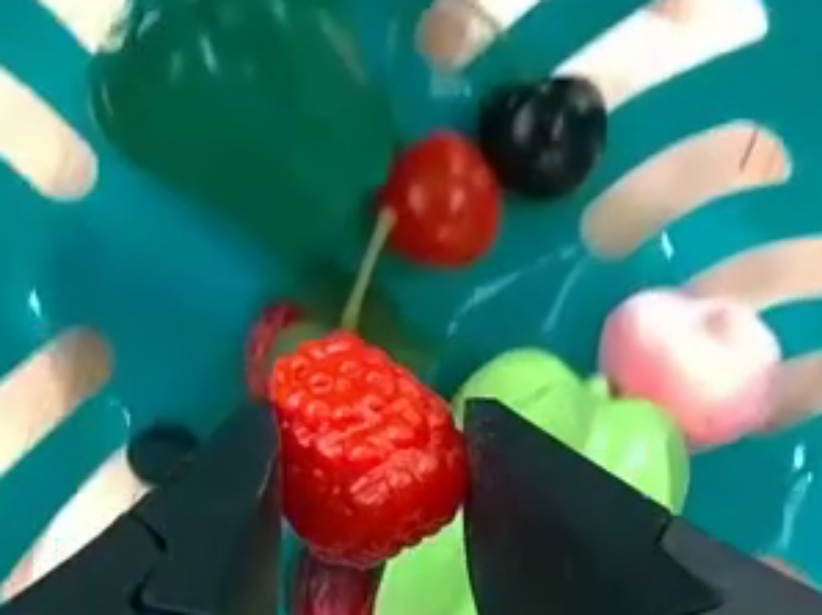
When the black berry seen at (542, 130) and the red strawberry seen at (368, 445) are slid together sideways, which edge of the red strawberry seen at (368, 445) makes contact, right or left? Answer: right
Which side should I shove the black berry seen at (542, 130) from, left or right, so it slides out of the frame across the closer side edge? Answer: left
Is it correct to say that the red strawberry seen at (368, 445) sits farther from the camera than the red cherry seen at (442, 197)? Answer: no
